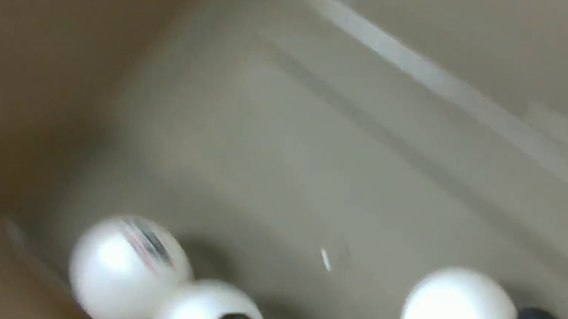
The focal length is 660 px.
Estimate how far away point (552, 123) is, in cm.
26.4
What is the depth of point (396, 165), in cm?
27.5
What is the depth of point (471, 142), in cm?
27.3
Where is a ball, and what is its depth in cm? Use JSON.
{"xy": [129, 265], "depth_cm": 23.8}
